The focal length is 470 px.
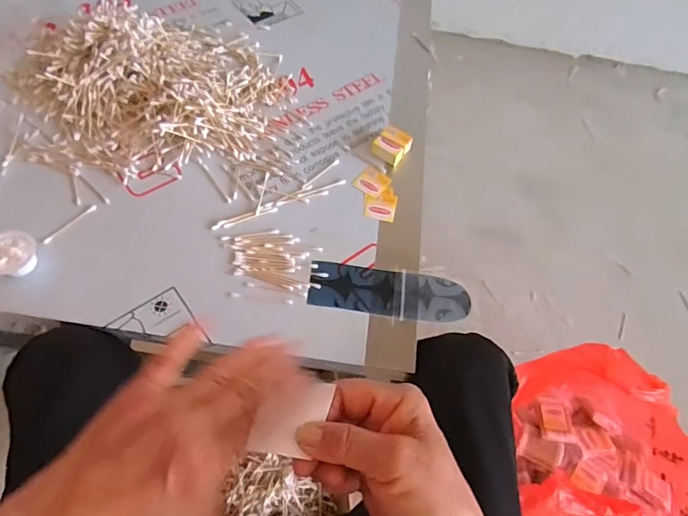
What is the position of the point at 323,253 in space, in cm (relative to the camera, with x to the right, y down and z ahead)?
(-2.5, -0.5, 58.7)

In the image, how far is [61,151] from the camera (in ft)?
2.01

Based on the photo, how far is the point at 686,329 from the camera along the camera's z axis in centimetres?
112.2

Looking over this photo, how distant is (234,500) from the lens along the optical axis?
0.79 m

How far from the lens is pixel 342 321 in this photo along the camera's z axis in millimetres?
546

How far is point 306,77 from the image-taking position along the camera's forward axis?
737 mm

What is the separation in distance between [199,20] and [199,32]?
4.4 cm

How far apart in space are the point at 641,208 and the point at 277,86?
100.7 centimetres

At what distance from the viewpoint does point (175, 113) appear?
62.3 centimetres

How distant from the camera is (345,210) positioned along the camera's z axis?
62.3 cm

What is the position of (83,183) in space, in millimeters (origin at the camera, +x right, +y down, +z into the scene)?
(-331, -94, 596)

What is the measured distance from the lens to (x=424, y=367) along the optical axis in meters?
0.53

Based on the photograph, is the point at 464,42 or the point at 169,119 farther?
the point at 464,42

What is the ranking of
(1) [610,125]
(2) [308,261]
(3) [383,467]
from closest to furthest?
(3) [383,467], (2) [308,261], (1) [610,125]

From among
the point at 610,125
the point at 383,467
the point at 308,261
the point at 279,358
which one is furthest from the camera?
the point at 610,125

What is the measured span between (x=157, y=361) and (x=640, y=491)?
0.86 m

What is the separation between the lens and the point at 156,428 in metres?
0.27

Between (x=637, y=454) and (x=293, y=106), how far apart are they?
84.1 cm

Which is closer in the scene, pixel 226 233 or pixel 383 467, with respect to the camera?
pixel 383 467

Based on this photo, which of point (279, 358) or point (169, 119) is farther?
point (169, 119)

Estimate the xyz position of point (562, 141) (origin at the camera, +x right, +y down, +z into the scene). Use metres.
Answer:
(0.634, -0.339, 1.385)

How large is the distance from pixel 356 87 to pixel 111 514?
0.65 meters

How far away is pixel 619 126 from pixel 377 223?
1.15 m
